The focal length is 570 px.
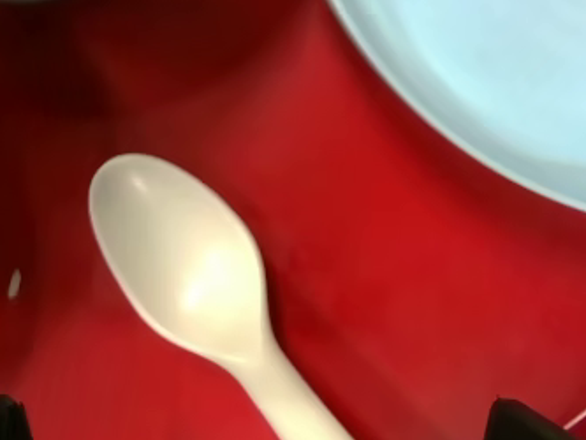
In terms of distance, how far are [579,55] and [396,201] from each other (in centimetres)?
5.6

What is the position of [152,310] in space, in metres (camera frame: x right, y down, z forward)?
(-0.033, 0.021, 0.133)

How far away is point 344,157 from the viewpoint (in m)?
0.144

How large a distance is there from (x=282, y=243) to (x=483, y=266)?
50mm

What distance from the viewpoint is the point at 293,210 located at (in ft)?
0.474

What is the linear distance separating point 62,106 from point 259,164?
53 mm

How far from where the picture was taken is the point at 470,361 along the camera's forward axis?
0.146 meters

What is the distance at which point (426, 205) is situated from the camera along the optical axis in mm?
145

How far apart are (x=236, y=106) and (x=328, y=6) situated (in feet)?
0.111

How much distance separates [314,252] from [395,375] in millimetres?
37

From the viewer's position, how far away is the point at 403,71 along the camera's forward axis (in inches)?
5.11

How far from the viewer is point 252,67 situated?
0.143 meters

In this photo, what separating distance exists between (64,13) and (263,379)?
10.4 centimetres

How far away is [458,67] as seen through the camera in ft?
0.464

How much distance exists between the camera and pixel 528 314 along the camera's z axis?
14.6 cm

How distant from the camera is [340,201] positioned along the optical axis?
0.144m

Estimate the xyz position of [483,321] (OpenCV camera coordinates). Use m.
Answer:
(0.047, 0.025, 0.146)

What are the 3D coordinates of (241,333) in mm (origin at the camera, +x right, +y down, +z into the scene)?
(-12, 25, 127)
